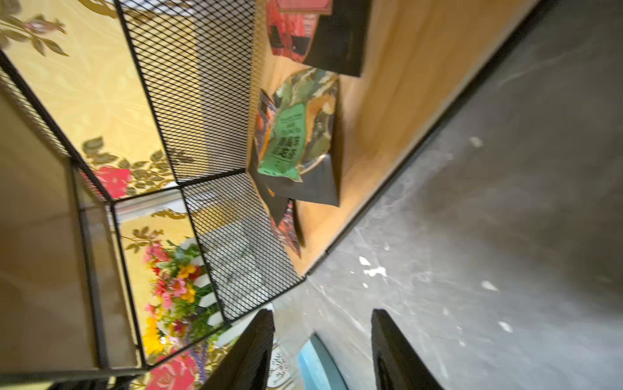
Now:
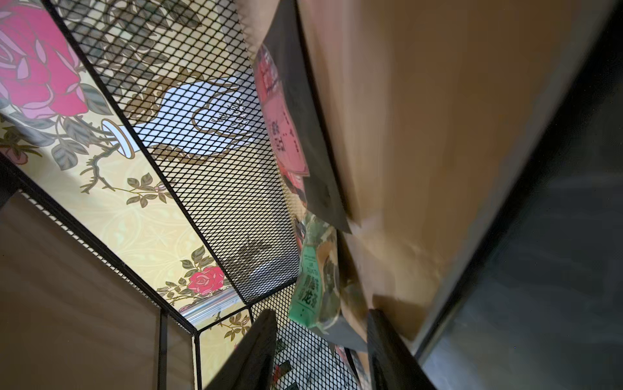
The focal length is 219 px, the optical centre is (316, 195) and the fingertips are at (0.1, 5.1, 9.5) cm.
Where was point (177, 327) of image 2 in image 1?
[89, 188]
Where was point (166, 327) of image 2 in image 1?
[79, 182]
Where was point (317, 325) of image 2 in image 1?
[294, 170]
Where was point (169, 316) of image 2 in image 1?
[81, 169]
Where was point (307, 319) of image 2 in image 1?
[282, 168]
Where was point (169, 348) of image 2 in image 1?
[86, 208]
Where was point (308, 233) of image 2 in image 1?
[294, 94]
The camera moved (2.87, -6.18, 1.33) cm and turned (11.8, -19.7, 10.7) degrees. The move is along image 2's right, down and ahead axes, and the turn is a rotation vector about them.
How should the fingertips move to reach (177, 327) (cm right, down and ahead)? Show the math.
In image 1: (89, 188)
Lens distortion: small, but non-square pixels can throw off triangulation
Depth ≈ 23.0 cm
Right of the camera ≈ -14.7 cm
Down from the camera ≈ 12.9 cm
From the fingertips = (right, down, depth) − fingertips = (-14.7, 12.9, 23.0) − (0.1, 5.1, 9.5) = (-14.8, 7.8, 13.5) cm
Is that point where the fingertips would close? no
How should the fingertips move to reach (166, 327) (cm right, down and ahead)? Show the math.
In image 1: (79, 182)
Lens distortion: small, but non-square pixels can throw off triangulation
Depth ≈ 21.1 cm
Right of the camera ≈ -14.5 cm
Down from the camera ≈ 11.8 cm
From the fingertips = (right, down, depth) − fingertips = (-14.5, 11.8, 21.1) − (0.1, 5.1, 9.5) = (-14.6, 6.7, 11.6) cm
Is that point where the fingertips would close? no
